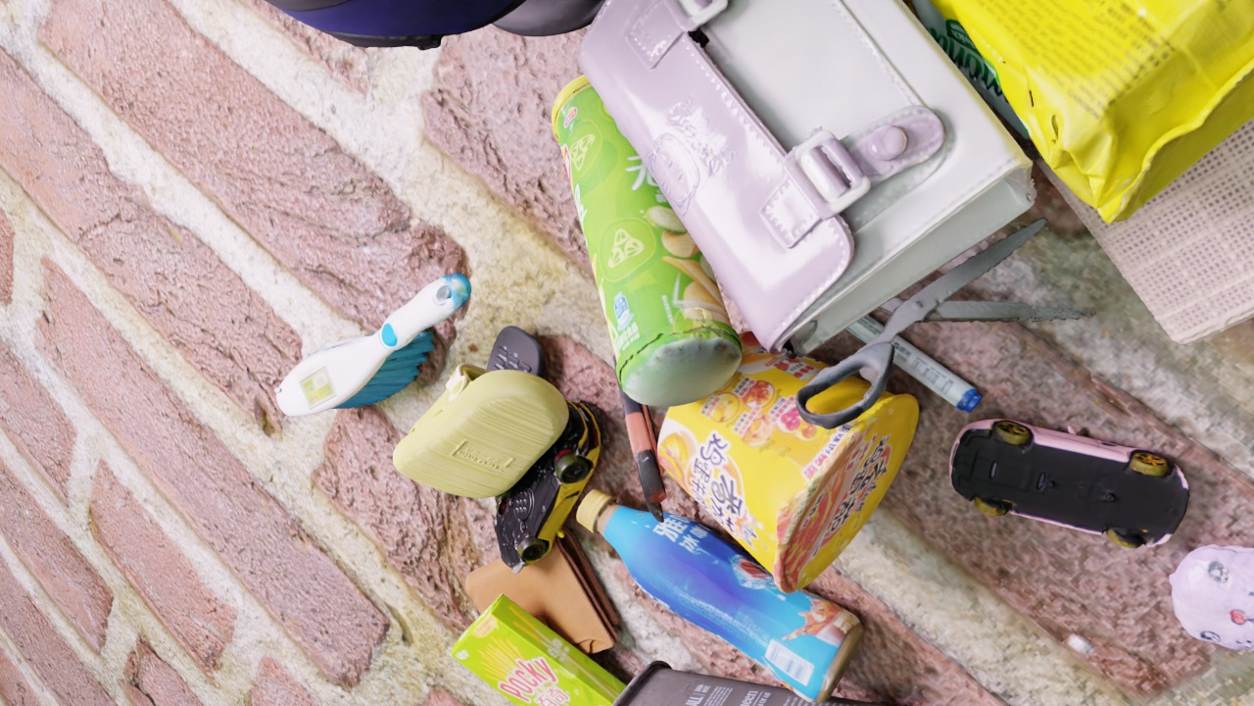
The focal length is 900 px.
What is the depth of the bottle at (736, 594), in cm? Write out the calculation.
Edges: (577, 508), (846, 667)
Actual span parallel to the image plane ~ 22.4 cm
Span in pixels = sqrt((846 - 577)**2 + (667 - 508)**2) = 312 px
Distance = focal length * actual span / span in pixels = 900 * 22.4 / 312 = 64.6 cm
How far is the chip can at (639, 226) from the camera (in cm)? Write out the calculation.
Edges: (581, 75), (689, 402)
Actual span parallel to the image plane ~ 20.8 cm
Span in pixels = sqrt((689 - 581)**2 + (402 - 75)**2) = 344 px
Distance = focal length * actual span / span in pixels = 900 * 20.8 / 344 = 54.4 cm
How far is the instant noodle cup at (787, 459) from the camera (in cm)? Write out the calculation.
Edges: (752, 556), (912, 396)
Actual span parallel to the image plane ~ 14.0 cm
Span in pixels = sqrt((912 - 752)**2 + (556 - 396)**2) = 226 px
Distance = focal length * actual span / span in pixels = 900 * 14.0 / 226 = 55.8 cm
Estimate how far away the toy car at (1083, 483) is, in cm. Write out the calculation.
Edges: (950, 454), (1187, 507)
Actual span parallel to the image plane ~ 13.8 cm
Span in pixels = sqrt((1187 - 950)**2 + (507 - 454)**2) = 243 px
Distance = focal length * actual span / span in pixels = 900 * 13.8 / 243 = 51.1 cm
